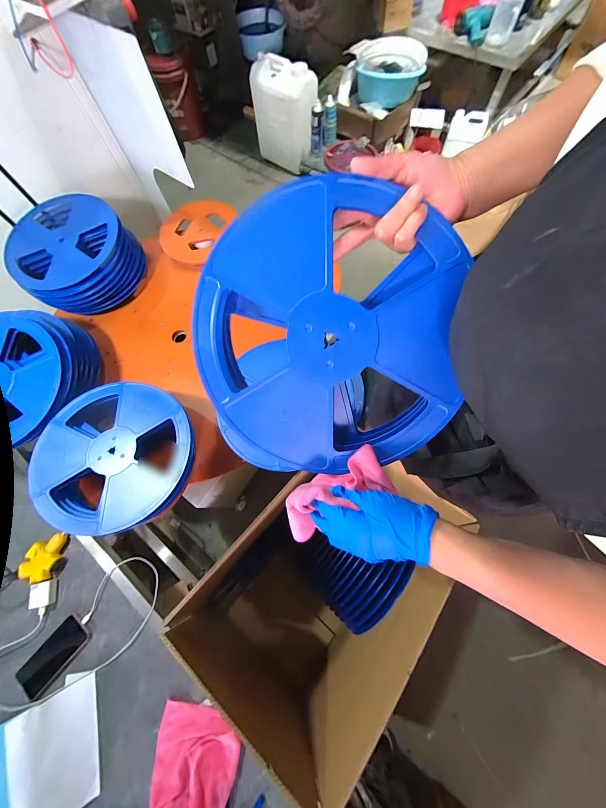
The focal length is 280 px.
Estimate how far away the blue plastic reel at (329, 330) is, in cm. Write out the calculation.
Opposite edges: (332, 172), (332, 474)
Actual span parallel to the image plane ≈ 35.3 cm
Span in the image = 474 − 172 = 302 px
Distance = focal length × actual span / span in the image = 280 × 35.3 / 302 = 32.7 cm
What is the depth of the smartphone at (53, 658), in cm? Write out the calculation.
Opposite edges: (85, 626), (24, 693)
Actual span parallel to the image plane ≈ 20.7 cm
Span in the image = √((85 − 24)² + (693 − 626)²) = 91 px
Distance = focal length × actual span / span in the image = 280 × 20.7 / 91 = 63.7 cm
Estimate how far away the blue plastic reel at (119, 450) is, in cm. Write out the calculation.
Opposite edges: (30, 459), (194, 459)
Actual span parallel to the image plane ≈ 35.6 cm
Span in the image = 194 − 30 = 164 px
Distance = focal length × actual span / span in the image = 280 × 35.6 / 164 = 60.8 cm
